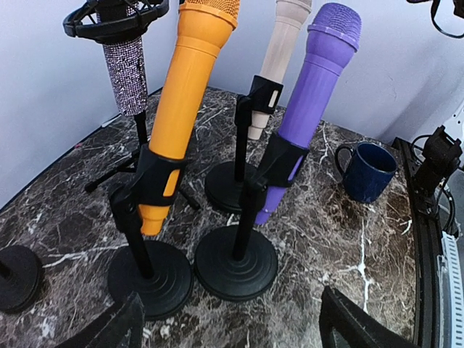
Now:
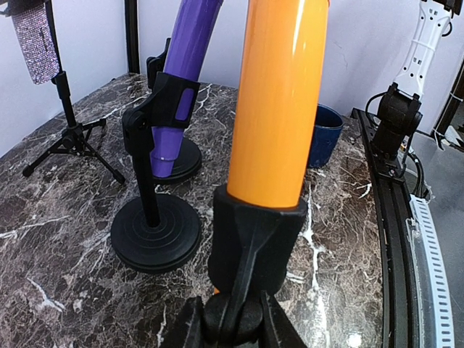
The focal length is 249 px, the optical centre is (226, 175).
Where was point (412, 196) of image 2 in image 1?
[443, 233]
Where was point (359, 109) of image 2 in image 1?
[402, 139]
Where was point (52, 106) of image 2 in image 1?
[105, 113]
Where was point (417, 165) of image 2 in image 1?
[450, 203]
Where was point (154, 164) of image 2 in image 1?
[256, 213]
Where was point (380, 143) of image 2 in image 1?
[422, 181]
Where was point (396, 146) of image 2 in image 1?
[435, 184]
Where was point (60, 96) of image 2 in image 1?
[136, 118]
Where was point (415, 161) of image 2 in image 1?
[449, 199]
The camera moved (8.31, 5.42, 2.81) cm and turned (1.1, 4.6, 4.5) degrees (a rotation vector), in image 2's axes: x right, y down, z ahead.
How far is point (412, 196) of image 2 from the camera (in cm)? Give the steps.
Same point in image 1: (443, 233)
Lens distortion: too large to triangulate
Depth ≈ 37.7 cm
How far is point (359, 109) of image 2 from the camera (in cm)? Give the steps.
Same point in image 1: (402, 139)
Lens distortion: too large to triangulate
Depth ≈ 63.5 cm
